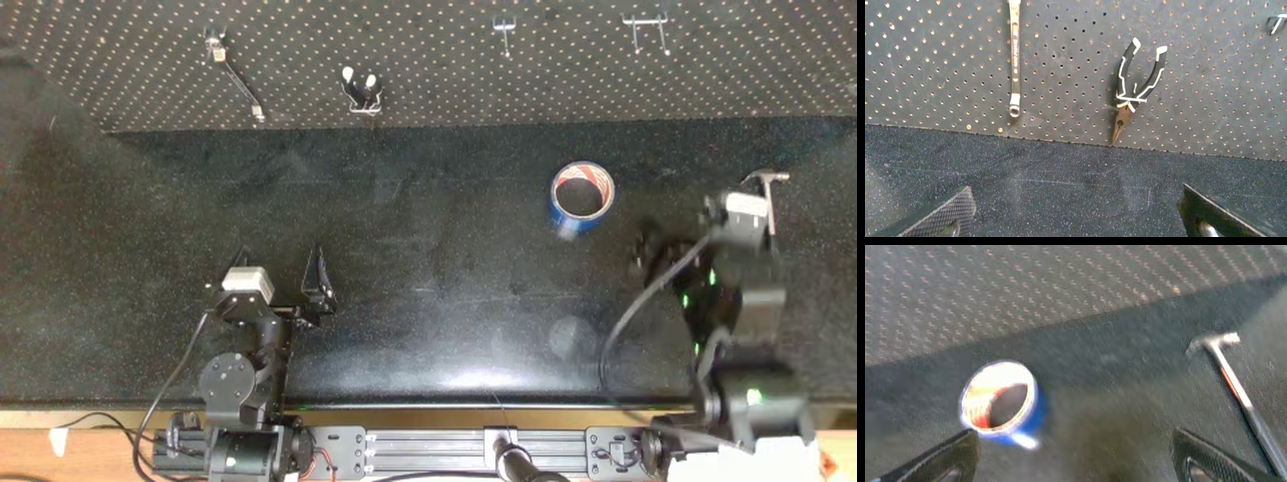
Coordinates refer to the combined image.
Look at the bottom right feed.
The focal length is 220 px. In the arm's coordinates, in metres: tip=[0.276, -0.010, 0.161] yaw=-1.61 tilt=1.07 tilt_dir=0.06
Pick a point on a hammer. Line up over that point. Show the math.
Hammer: at (1233, 385)
Where the gripper would land: (1099, 472)
Error right in the picture ≈ 0.160 m
Error up in the picture ≈ 0.093 m
Picture right, in the arm's axes = (cos(yaw), sin(yaw)) = (cos(-1.61), sin(-1.61)) = (-0.039, -0.999)
Picture up, in the arm's axes = (-sin(yaw), cos(yaw)) = (0.999, -0.039)
Move = error right × picture right + error up × picture up = 0.160 × (-0.039, -0.999) + 0.093 × (0.999, -0.039) = (0.087, -0.163) m
Goal = tip + move = (0.276, -0.010) + (0.087, -0.163) = (0.363, -0.173) m
Length of the move = √(0.087² + (-0.163)²) = 0.185 m
Lined up before moving (within 0.02 m)? 0.185 ≥ 0.02, so no
